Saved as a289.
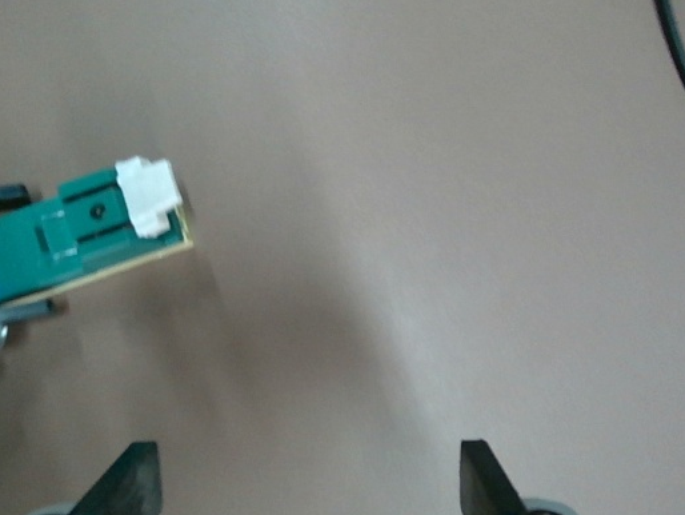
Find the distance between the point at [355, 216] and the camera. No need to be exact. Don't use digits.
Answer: Twelve inches.
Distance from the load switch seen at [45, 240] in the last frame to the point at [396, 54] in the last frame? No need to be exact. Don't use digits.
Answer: Nine inches.
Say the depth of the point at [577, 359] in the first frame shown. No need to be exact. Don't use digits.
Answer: Twelve inches.
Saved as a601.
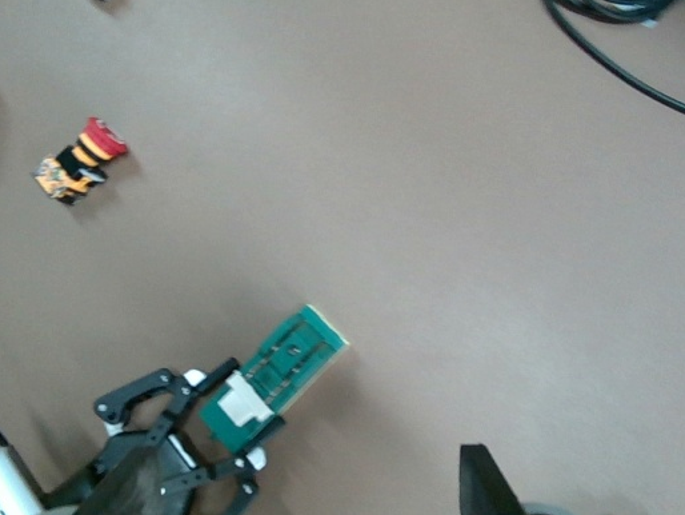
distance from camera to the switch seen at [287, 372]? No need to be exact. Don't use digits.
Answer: Fifteen inches.
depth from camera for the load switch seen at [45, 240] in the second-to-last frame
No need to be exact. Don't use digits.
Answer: Eleven inches.
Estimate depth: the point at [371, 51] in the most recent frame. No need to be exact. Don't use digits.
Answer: Eighteen inches.
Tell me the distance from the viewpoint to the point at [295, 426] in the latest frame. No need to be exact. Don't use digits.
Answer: Sixteen inches.
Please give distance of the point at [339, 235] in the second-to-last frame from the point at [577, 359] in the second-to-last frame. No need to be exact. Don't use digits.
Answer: Six inches.
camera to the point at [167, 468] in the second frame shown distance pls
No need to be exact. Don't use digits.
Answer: Fourteen inches.
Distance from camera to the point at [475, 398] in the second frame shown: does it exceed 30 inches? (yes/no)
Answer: No.
